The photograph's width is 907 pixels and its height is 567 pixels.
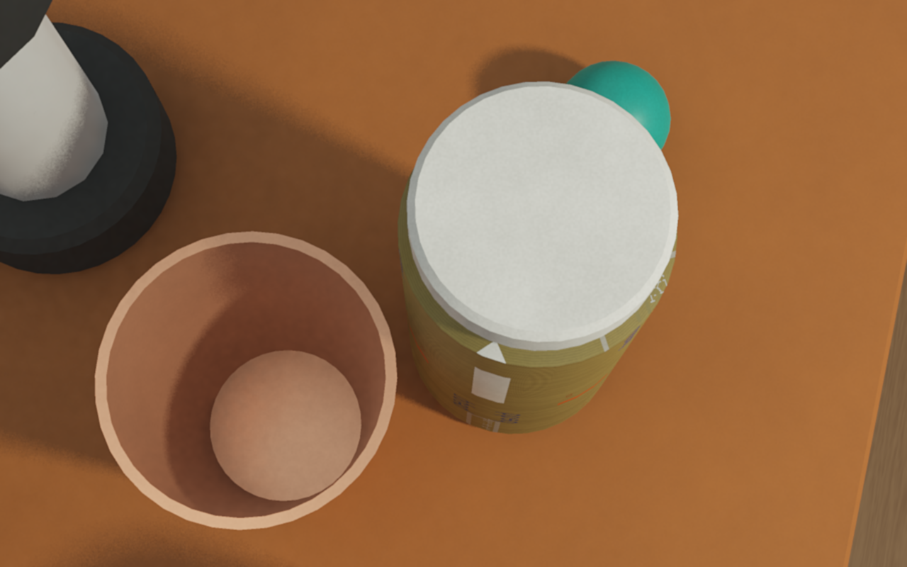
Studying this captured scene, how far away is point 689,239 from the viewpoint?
0.485 metres

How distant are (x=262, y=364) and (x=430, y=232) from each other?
161 mm

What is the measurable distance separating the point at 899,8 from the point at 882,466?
78.7 centimetres

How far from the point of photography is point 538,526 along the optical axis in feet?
1.512

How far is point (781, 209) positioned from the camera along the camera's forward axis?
48.7 cm

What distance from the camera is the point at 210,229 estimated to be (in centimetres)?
48.4

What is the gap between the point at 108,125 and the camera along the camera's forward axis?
45.6cm

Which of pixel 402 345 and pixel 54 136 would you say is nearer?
pixel 54 136

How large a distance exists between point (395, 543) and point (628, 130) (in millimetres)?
188

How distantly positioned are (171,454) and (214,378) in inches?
2.00

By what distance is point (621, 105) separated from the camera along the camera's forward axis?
1.489 feet

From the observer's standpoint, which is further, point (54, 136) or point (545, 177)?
point (54, 136)

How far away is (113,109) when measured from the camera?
1.500ft

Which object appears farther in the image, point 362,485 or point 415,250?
point 362,485

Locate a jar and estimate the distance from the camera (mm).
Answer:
(532, 251), 324 mm

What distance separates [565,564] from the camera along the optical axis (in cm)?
45.8

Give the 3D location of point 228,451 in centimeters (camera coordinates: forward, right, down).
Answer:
(46.2, -7.5, 5.6)

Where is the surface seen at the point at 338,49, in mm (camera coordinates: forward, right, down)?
(500, -42, -85)
